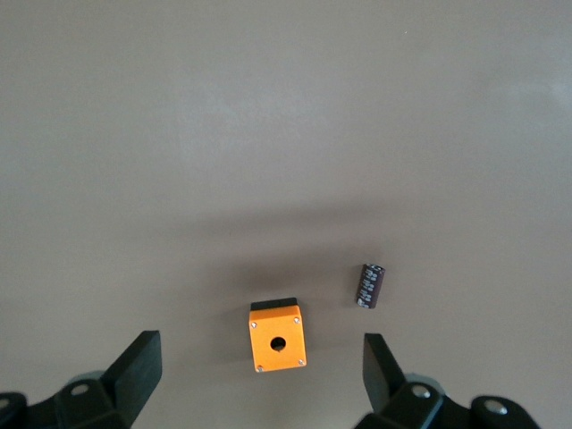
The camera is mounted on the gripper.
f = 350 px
Can I get the width of the small black cylinder in centimetres?

Around 3.1 cm.

Give an estimate of the overall length of the small black cylinder. I need it in centimetres.

Around 6.7 cm.

